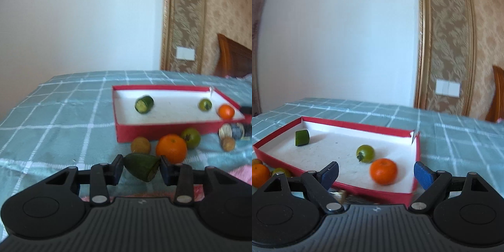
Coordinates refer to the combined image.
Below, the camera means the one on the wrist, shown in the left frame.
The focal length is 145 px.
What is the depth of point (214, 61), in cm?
114.2
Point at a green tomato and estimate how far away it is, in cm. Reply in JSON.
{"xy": [205, 105], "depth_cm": 31.9}
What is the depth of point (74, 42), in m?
0.683
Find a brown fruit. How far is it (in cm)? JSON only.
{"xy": [227, 143], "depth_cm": 20.6}
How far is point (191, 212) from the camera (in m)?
0.050
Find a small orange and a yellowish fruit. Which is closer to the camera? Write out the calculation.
Small orange: at (225, 111), depth ≈ 29.3 cm
Yellowish fruit: at (140, 145), depth ≈ 19.1 cm
Comparison: 19.1 < 29.3
Answer: yellowish fruit
